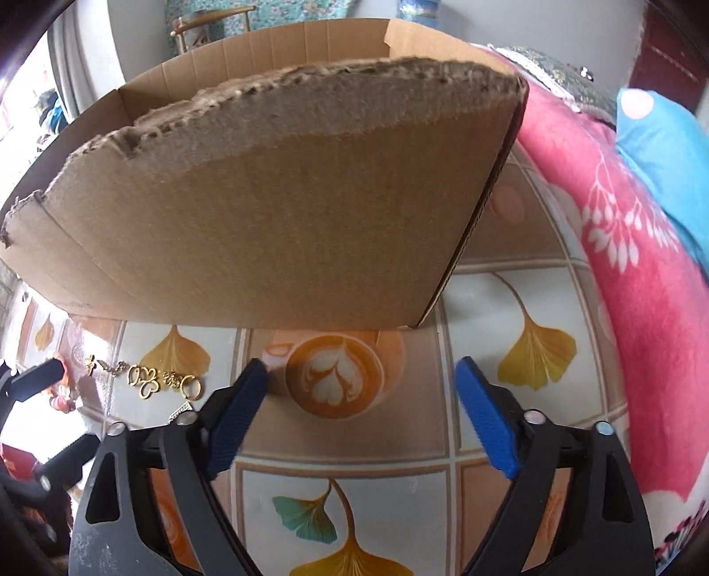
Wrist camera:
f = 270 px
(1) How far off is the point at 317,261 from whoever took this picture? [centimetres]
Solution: Roughly 8.5 centimetres.
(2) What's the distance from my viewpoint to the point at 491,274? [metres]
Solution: Roughly 0.147 metres.
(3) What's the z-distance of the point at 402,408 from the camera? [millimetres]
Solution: Roughly 114 millimetres.
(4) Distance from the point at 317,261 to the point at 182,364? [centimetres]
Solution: Roughly 10.3 centimetres.
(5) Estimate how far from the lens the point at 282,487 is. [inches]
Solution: Roughly 3.7 inches.
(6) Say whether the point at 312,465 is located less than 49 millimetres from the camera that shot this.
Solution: Nope.
